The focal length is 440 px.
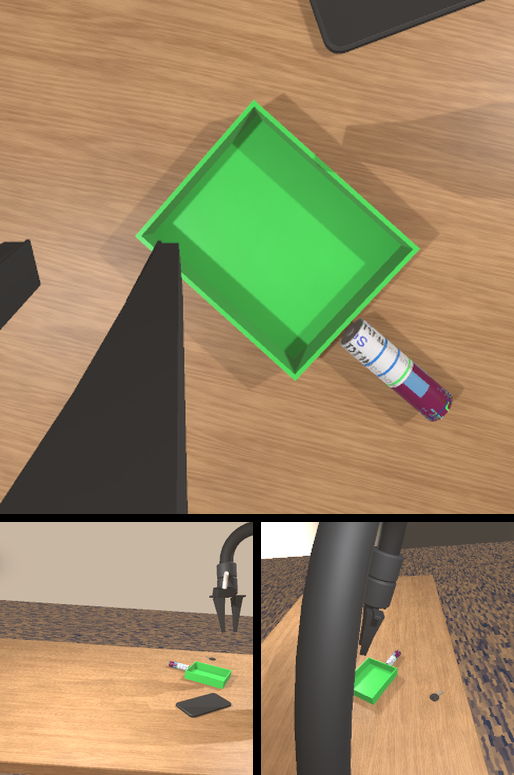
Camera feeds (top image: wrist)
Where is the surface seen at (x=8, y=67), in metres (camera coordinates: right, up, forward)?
(-0.159, 0.122, 0.271)

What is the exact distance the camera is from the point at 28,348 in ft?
0.960

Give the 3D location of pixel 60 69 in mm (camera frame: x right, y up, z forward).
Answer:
(-125, 119, 270)

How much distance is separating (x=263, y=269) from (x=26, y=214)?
0.158 m

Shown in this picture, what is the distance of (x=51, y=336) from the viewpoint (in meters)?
0.291

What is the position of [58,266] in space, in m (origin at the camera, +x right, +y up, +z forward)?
(-0.130, -0.006, 0.285)

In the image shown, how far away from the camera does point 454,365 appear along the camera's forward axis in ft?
0.911

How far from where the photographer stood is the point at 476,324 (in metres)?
0.274

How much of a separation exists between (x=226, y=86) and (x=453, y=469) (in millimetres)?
281

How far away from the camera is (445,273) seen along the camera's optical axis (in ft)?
0.889

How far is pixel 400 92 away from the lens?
0.852 feet

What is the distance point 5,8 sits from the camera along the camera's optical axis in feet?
0.876

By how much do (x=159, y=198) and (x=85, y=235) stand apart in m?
0.055

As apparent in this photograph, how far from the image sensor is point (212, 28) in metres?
0.261

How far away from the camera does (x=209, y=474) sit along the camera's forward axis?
296mm
